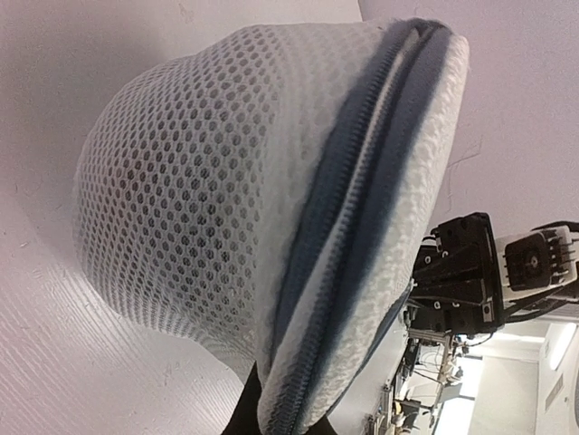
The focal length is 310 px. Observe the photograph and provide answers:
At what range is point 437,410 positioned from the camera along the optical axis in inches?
82.03

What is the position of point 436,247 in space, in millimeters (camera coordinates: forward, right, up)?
(244, 134, -30)

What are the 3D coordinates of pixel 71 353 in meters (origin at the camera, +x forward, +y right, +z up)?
(0.164, -0.146, -0.097)

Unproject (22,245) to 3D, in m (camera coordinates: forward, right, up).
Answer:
(0.141, -0.158, -0.020)

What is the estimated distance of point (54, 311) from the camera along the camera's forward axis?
0.157m

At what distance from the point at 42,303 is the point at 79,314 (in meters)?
0.028

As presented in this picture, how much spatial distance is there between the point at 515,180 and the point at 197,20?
2.275ft

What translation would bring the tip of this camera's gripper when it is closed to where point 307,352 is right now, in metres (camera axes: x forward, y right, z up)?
(-0.039, 0.006, 0.026)

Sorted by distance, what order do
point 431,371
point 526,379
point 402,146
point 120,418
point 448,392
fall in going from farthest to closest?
point 526,379, point 431,371, point 448,392, point 120,418, point 402,146

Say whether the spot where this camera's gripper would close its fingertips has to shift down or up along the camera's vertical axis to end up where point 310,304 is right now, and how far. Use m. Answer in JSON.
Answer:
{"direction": "up", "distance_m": 0.036}

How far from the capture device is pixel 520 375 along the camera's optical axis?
3637mm

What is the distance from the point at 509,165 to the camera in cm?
55.6

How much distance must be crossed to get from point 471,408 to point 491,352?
43.37 inches

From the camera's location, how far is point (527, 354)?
12.441 feet

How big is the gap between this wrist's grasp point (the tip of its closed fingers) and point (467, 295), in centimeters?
17.7

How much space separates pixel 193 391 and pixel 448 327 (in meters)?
0.243

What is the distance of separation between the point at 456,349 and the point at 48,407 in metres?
3.480

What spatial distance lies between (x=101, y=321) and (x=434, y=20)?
0.735 m

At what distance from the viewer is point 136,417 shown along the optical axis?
0.663ft

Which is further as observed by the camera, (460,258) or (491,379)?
(491,379)

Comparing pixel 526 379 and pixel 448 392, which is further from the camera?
pixel 526 379

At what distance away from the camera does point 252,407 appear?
0.064 metres

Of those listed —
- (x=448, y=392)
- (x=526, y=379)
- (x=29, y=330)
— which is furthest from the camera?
(x=526, y=379)

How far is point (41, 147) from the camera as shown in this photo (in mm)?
148

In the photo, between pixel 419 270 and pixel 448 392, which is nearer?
pixel 419 270

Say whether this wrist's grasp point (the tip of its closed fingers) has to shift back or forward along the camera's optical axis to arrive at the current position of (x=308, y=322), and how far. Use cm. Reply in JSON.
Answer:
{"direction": "back", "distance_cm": 3.9}

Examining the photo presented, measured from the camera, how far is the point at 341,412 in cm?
55.2
